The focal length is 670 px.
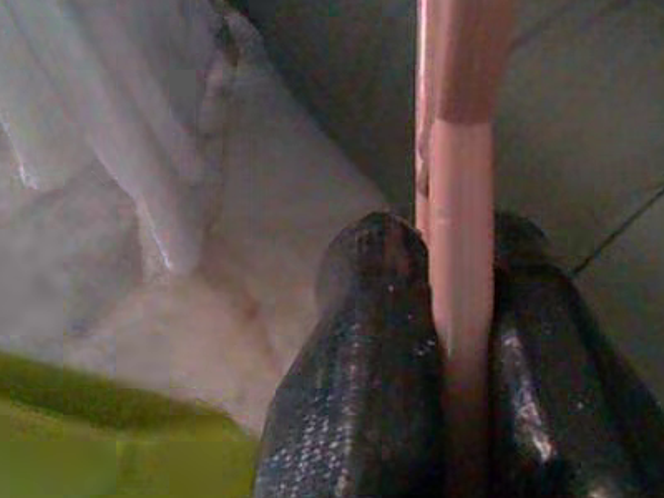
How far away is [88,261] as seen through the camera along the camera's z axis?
839mm

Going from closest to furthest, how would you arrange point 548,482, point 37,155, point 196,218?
1. point 548,482
2. point 37,155
3. point 196,218

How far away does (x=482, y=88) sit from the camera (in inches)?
2.48

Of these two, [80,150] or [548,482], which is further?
[80,150]

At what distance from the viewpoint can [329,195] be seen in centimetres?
88.4

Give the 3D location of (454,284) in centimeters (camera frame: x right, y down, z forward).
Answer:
(1.2, 0.4, 6.7)

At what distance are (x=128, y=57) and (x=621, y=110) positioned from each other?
1.400 feet

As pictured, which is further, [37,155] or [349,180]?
[349,180]

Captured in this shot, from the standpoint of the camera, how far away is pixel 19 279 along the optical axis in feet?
2.723

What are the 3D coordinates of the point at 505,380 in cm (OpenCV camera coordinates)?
(1.6, 1.2, 6.3)

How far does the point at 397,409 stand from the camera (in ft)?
0.197

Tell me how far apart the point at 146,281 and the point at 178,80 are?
24.2cm

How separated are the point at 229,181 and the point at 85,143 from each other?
0.952ft

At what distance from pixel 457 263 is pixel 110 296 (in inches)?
31.71

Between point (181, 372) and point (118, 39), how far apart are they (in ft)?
1.247

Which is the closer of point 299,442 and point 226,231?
point 299,442

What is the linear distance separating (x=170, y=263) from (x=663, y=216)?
0.566 meters

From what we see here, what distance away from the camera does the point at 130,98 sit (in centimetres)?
61.3

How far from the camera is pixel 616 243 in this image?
16.51 inches

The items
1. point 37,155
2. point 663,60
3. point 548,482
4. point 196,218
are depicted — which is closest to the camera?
point 548,482

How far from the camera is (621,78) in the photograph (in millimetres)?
440

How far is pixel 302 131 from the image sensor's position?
0.922 m

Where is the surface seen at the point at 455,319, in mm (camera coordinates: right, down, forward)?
(12, 7, 68)
